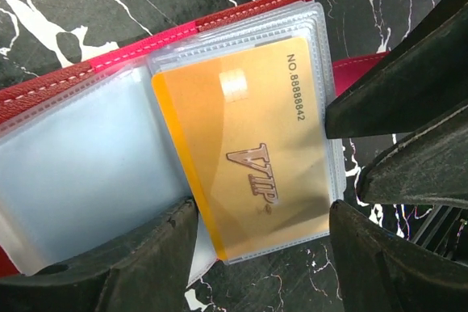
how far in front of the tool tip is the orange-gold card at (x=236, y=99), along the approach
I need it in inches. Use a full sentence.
The forward distance from the fingertips along the gripper's axis to the orange-gold card at (x=236, y=99) is 0.5 inches.
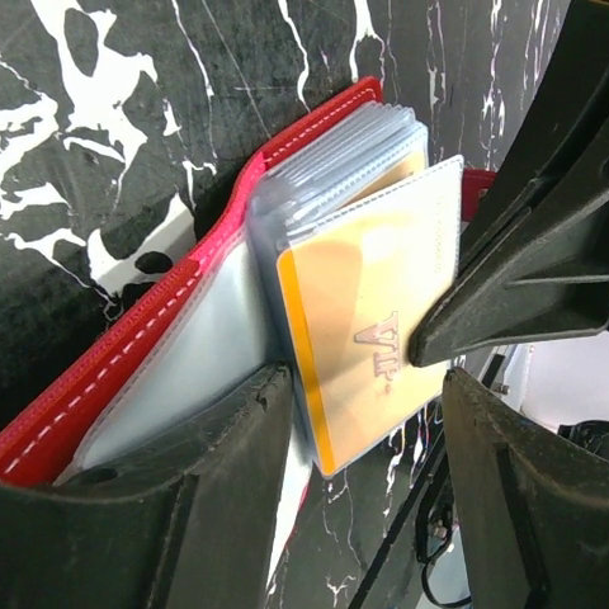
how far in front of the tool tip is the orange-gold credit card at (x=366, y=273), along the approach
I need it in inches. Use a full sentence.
The forward distance from the fingertips along the gripper's axis to the orange-gold credit card at (x=366, y=273) is 0.6 inches.
